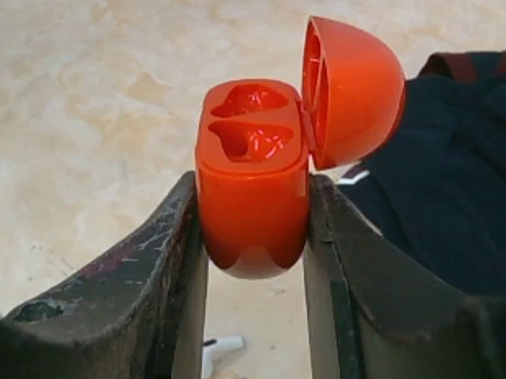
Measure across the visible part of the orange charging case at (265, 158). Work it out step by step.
Actual size ≈ 4.7 cm
Edge pixels: (205, 239), (361, 31)
Size in the image = √((361 − 205)² + (239 − 31)²) = 260 px
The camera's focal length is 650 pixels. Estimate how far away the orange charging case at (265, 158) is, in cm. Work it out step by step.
Depth = focal length × actual size / size in the image = 650 × 4.7 / 260 = 11.8 cm
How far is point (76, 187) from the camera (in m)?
0.40
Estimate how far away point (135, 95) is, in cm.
46.9
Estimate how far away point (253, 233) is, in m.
0.11
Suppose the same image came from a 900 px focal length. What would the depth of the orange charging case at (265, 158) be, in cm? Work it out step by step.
Depth = focal length × actual size / size in the image = 900 × 4.7 / 260 = 16.3 cm
